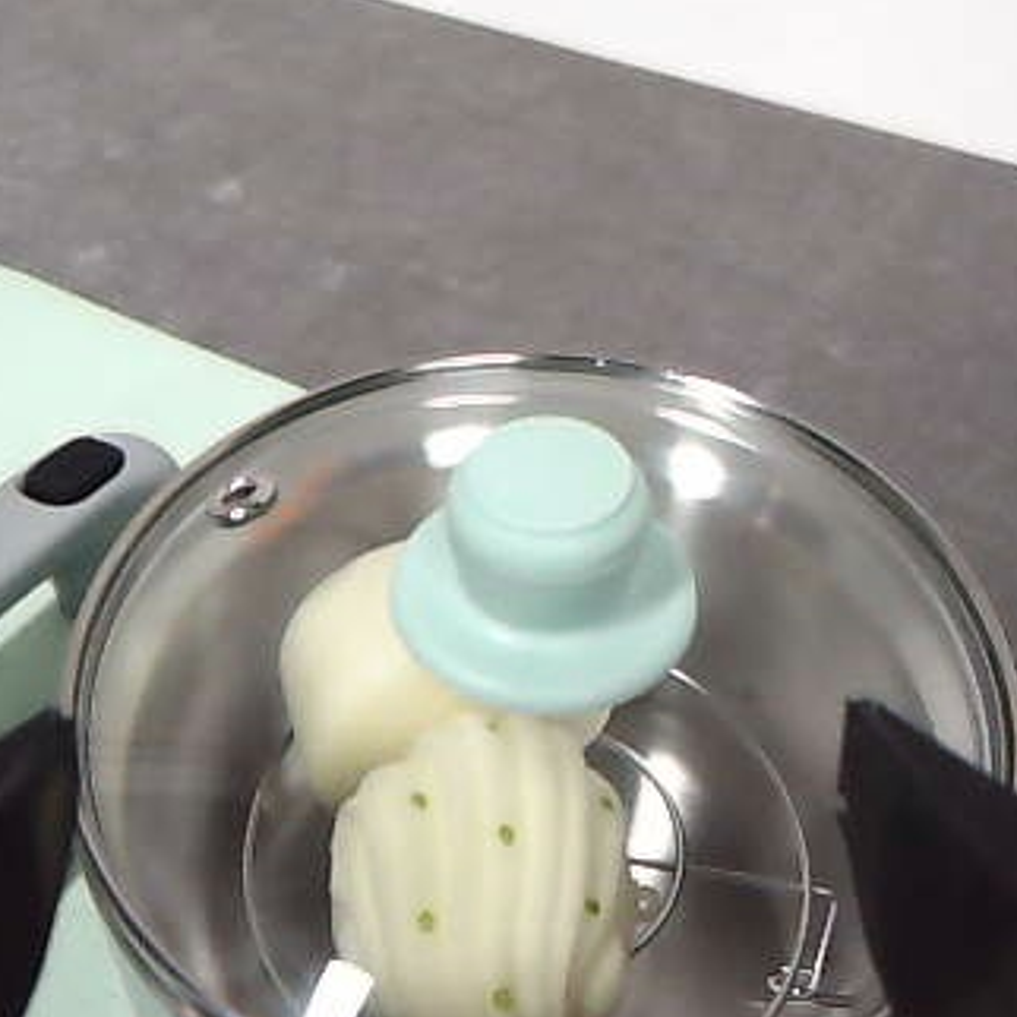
Input: Judging by the image, how wide do you think the lid knob at <541, 592> is, in centimetres? A rough figure will do.
Output: 4 cm
Input: In this picture, how far from the camera is the lid knob at <541, 592>, in centimetres? A rough figure will do.
Output: 21 cm
